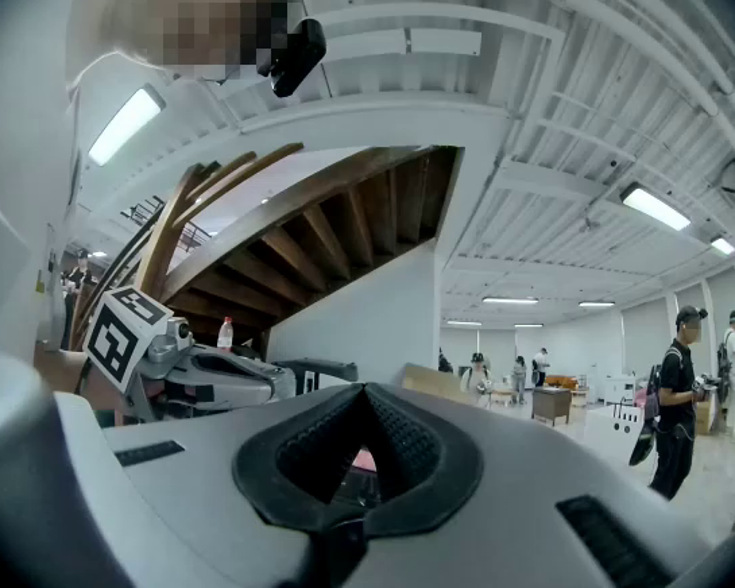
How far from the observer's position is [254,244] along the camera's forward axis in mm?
1195

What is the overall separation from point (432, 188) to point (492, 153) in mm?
608

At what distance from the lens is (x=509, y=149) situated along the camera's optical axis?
0.82 metres

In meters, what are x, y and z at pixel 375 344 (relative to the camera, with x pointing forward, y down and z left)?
(2.018, 0.510, -0.080)

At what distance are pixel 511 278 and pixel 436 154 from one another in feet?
9.61

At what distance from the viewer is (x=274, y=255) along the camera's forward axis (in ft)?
4.38

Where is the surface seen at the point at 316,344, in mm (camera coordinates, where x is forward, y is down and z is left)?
(2062, 528, 532)

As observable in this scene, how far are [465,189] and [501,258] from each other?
186.1cm

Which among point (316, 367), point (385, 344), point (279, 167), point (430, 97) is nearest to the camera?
point (430, 97)

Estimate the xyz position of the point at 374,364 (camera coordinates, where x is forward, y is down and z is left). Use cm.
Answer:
(197.7, 70.7, -6.5)

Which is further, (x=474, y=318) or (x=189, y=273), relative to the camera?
(x=474, y=318)

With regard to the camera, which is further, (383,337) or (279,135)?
(383,337)

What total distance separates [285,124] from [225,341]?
1.17 m

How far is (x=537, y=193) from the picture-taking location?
113.3cm

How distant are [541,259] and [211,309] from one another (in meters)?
3.96

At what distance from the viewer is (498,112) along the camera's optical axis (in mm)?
665

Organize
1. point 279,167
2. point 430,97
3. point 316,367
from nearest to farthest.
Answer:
point 430,97, point 279,167, point 316,367

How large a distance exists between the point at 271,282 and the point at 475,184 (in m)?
1.64

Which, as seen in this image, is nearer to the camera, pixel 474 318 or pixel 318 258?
pixel 318 258

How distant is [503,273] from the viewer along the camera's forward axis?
2.61m

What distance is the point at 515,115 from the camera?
646 millimetres

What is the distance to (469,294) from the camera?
419.9 cm

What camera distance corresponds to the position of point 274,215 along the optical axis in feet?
3.16
